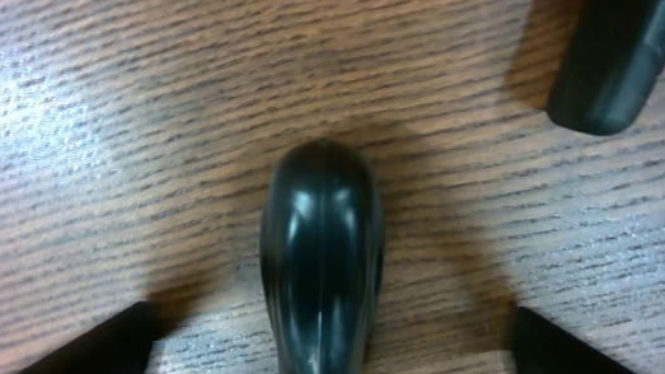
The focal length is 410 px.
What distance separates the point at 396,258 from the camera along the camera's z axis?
9.3cm

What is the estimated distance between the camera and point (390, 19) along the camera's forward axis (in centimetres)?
7.7

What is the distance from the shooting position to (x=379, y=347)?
0.100 m

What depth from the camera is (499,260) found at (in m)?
0.093

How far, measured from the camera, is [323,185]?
0.224 ft

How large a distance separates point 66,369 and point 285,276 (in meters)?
0.037

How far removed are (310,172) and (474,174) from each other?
3.8 cm

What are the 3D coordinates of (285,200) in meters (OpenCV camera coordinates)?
(-0.008, 0.002, 0.070)

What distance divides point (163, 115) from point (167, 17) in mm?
19

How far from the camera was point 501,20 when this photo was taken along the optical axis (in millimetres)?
77

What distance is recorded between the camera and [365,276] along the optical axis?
75mm

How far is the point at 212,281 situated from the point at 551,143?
0.260ft

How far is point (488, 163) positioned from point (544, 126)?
13 mm

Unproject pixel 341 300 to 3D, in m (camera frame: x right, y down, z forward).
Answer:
(0.002, 0.020, 0.074)

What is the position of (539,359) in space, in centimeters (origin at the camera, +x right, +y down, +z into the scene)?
(4.0, 3.3, 8.1)

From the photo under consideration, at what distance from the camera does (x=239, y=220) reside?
0.090 metres

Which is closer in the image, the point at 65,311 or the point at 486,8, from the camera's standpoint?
the point at 486,8

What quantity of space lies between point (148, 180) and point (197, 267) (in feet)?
0.074

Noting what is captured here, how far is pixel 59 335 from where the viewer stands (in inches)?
3.91
